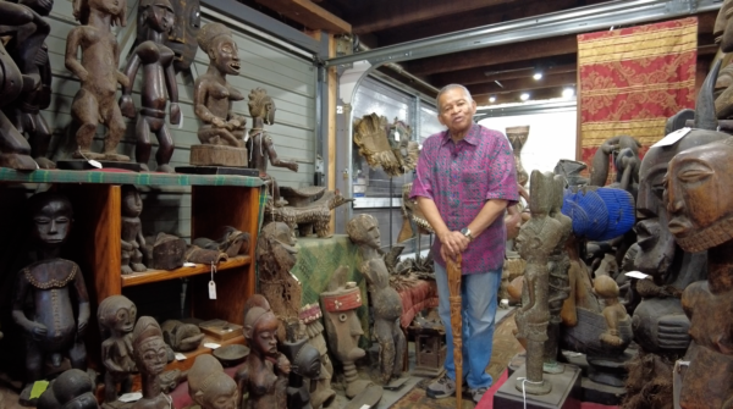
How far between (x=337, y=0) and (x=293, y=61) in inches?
33.0

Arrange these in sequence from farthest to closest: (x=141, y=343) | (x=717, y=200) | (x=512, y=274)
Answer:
1. (x=512, y=274)
2. (x=141, y=343)
3. (x=717, y=200)

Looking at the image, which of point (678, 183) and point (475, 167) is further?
point (475, 167)

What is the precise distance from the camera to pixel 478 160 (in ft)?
7.50

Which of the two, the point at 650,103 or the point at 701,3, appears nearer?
the point at 701,3

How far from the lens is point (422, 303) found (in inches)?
145

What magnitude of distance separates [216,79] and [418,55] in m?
1.94

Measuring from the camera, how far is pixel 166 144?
2535 millimetres

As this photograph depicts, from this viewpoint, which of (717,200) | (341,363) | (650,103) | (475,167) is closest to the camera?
(717,200)

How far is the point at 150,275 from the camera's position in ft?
6.72

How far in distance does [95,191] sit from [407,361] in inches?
84.3

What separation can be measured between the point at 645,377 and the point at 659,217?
1.82ft

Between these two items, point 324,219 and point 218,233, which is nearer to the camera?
point 218,233

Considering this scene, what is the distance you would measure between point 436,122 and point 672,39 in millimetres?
4279

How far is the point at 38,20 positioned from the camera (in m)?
1.86

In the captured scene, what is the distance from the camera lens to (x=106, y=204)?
6.39 feet

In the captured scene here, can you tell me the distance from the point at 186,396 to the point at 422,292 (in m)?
2.04

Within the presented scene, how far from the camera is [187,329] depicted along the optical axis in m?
2.35

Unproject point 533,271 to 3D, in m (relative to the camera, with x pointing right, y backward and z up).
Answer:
(0.55, -1.52, -0.22)

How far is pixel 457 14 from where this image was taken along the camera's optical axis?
4742 millimetres

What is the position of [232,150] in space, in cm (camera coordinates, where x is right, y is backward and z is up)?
(-73, -249, 29)

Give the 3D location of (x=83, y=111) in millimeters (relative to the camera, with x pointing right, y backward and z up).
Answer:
(-1288, -2080, 423)

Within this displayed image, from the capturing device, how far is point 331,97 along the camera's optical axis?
4.57 meters
